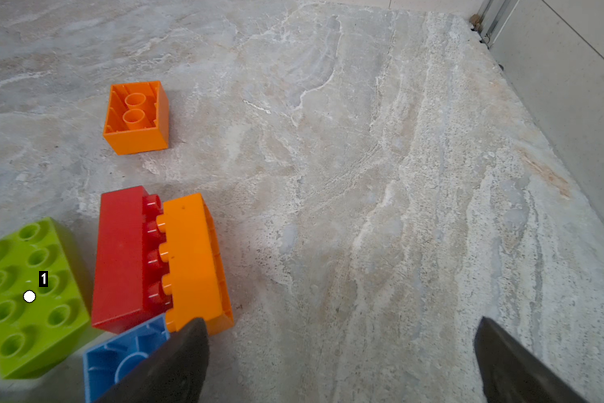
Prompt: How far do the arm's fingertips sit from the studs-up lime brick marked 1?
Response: 0.142m

